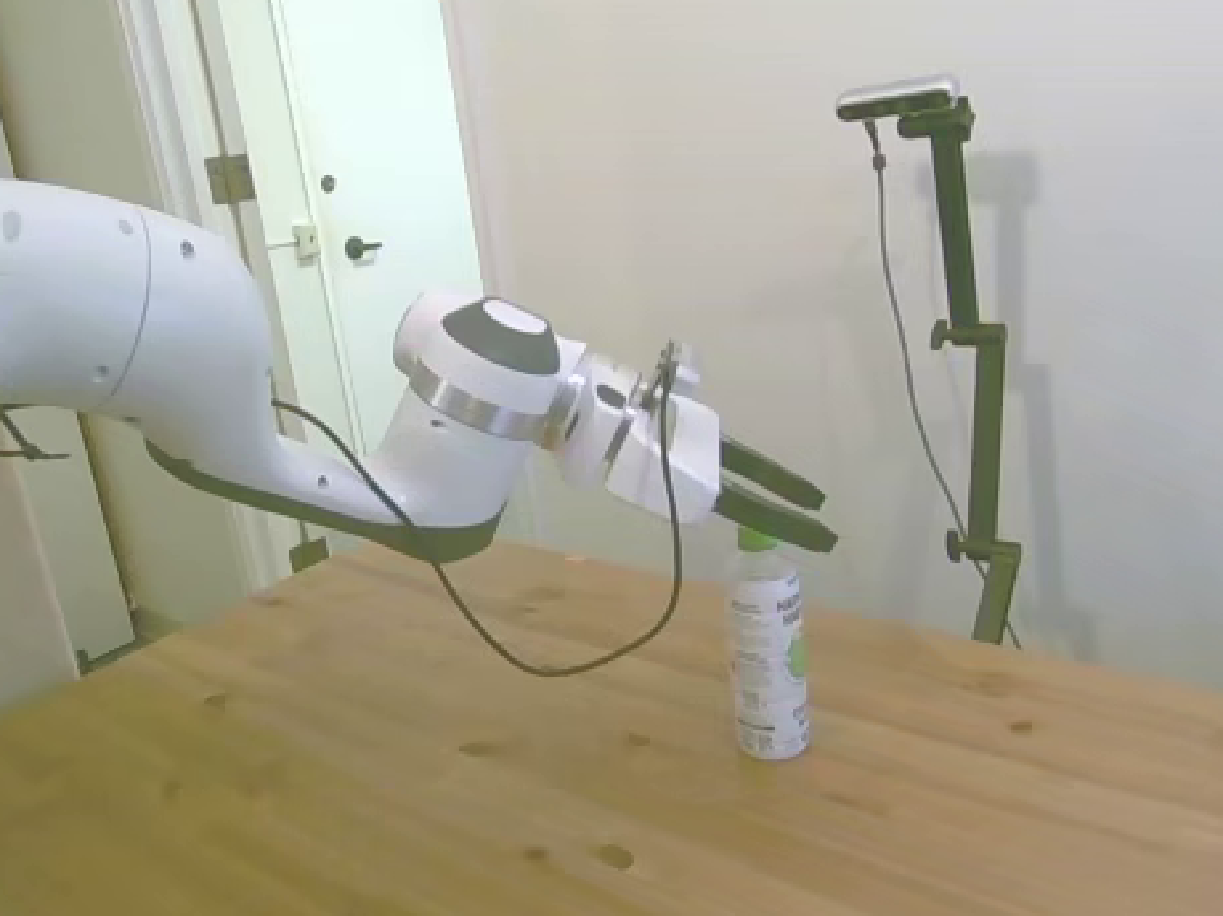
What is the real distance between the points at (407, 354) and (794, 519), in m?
0.307
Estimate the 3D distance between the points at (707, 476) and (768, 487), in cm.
14.5
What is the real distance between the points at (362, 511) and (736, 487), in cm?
26.5
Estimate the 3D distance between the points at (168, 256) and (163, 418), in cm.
8.8
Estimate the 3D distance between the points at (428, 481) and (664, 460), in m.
0.160
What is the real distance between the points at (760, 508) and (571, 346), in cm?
18.4
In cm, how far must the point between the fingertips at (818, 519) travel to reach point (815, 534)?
4.9
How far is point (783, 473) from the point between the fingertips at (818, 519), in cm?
5.2
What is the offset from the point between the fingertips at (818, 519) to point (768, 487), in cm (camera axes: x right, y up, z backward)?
-3.1, 2.1, -4.1
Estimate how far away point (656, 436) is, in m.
0.764
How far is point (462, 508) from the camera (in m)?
0.700
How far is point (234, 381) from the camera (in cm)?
56.0
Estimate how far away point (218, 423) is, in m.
0.571
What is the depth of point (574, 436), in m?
0.753
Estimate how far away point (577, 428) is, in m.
0.751
